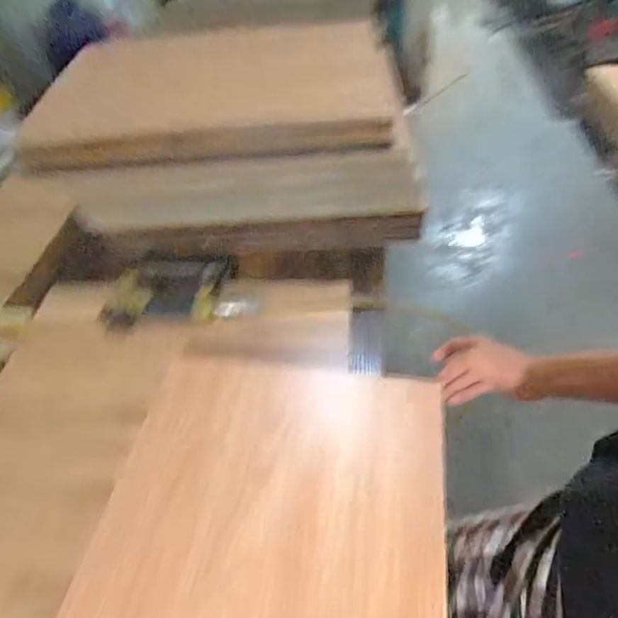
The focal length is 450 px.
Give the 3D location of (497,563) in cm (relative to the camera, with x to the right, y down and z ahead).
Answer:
(21.0, 28.3, 50.2)

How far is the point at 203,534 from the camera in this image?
47.3 centimetres

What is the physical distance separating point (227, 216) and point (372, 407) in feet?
1.29

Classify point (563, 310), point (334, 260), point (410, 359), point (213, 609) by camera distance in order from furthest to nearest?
point (563, 310)
point (334, 260)
point (410, 359)
point (213, 609)

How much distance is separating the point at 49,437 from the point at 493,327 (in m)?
1.83

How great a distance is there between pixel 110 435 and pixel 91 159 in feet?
1.32

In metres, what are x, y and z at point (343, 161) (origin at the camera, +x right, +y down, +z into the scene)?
(0.051, -0.216, 0.664)

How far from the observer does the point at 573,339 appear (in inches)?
79.68

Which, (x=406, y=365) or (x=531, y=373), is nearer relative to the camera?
(x=531, y=373)

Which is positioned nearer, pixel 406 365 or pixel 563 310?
pixel 406 365

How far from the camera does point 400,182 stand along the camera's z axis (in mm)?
708

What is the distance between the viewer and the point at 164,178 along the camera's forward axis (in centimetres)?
69.1

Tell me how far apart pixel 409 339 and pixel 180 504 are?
0.40 metres

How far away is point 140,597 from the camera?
1.446 feet

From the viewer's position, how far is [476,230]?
2085 millimetres

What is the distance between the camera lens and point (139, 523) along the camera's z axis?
0.48 meters

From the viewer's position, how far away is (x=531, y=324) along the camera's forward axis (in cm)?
202.8

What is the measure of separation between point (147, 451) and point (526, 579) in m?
0.41

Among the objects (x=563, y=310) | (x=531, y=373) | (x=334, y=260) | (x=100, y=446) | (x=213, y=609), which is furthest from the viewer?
(x=563, y=310)

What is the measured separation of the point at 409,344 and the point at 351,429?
0.700ft

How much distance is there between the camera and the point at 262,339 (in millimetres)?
681

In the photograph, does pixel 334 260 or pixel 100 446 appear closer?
pixel 100 446

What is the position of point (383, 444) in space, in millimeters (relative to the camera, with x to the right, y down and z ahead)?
(88, 160, 537)
